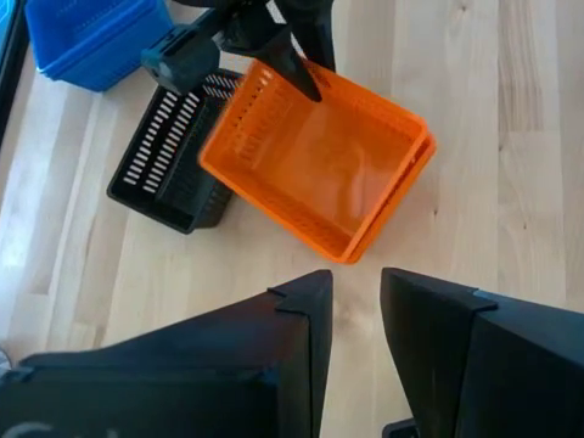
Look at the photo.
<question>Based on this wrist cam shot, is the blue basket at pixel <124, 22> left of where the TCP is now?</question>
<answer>Yes</answer>
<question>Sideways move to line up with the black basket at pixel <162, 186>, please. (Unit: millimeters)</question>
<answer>173 mm to the left</answer>
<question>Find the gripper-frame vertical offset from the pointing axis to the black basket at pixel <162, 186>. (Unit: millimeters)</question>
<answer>50 mm down</answer>
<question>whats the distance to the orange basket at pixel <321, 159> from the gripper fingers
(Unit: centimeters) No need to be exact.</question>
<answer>27 cm</answer>
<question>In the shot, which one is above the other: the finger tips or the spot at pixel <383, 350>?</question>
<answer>The finger tips</answer>
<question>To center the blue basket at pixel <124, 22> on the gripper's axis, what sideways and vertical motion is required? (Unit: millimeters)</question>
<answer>215 mm to the left and 114 mm up</answer>
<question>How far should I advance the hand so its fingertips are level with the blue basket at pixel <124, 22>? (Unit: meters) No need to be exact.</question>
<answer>0.36 m</answer>
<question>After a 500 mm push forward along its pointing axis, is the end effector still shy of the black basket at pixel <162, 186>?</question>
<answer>No</answer>
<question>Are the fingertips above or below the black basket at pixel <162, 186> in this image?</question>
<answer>Below</answer>
